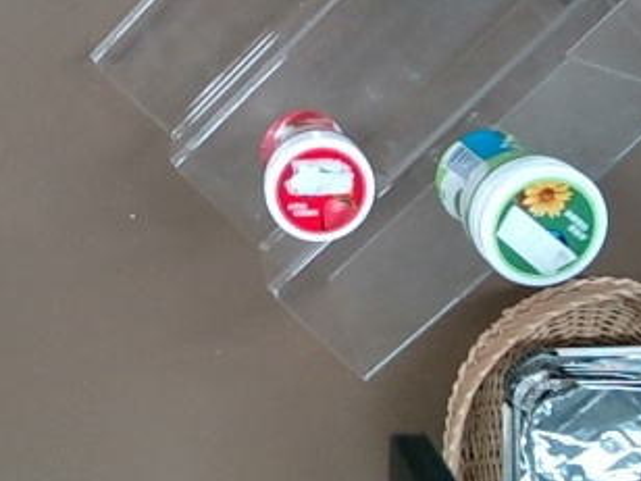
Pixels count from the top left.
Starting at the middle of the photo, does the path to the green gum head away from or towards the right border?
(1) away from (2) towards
(2)

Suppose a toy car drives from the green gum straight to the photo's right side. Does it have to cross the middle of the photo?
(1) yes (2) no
(2)

